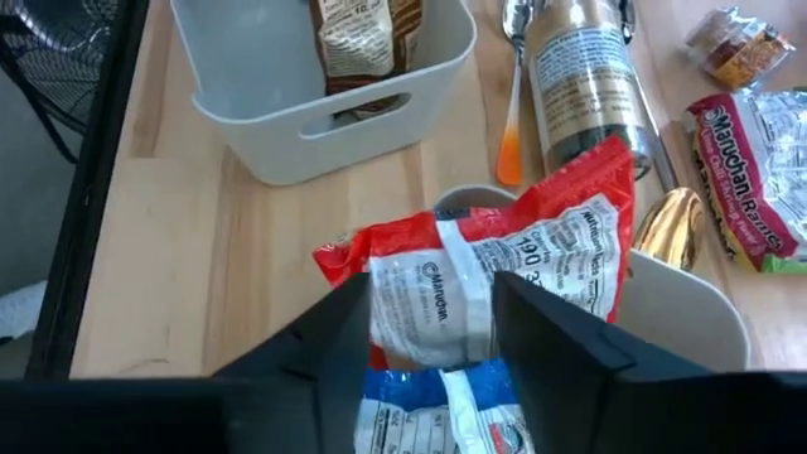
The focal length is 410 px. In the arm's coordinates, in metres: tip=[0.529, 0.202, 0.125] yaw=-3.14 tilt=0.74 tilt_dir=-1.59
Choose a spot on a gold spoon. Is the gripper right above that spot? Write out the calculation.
Gold spoon: pixel (667, 221)
Where the gripper would land: (431, 311)
Offset right in the image ≈ 0.146 m
Offset up in the image ≈ 0.068 m
Image right, in the arm's axes = (cos(yaw), sin(yaw)) = (cos(-3.14), sin(-3.14)) = (-1.000, -0.002)
Image up, in the arm's axes = (-sin(yaw), cos(yaw)) = (0.002, -1.000)
Move = offset right * image right + offset up * image up = 0.146 * (-1.000, -0.002) + 0.068 * (0.002, -1.000) = (-0.146, -0.068) m
Target = tip + move = (0.529, 0.202) + (-0.146, -0.068) = (0.383, 0.134) m
Length of the move = sqrt((-0.146)^2 + (-0.068)^2) = 0.161 m
Lined up (within 0.02 m)? 0.161 >= 0.02, so no
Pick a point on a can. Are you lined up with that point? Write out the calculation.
Can: pixel (586, 63)
Where the gripper would land: (431, 311)
Offset right in the image ≈ 0.097 m
Offset up in the image ≈ 0.151 m
Image right, in the arm's axes = (cos(yaw), sin(yaw)) = (cos(-3.14), sin(-3.14)) = (-1.000, -0.002)
Image up, in the arm's axes = (-sin(yaw), cos(yaw)) = (0.002, -1.000)
Move = offset right * image right + offset up * image up = 0.097 * (-1.000, -0.002) + 0.151 * (0.002, -1.000) = (-0.097, -0.151) m
Target = tip + move = (0.529, 0.202) + (-0.097, -0.151) = (0.432, 0.051) m
Length of the move = sqrt((-0.097)^2 + (-0.151)^2) = 0.179 m
Lined up (within 0.02 m)? 0.179 >= 0.02, so no
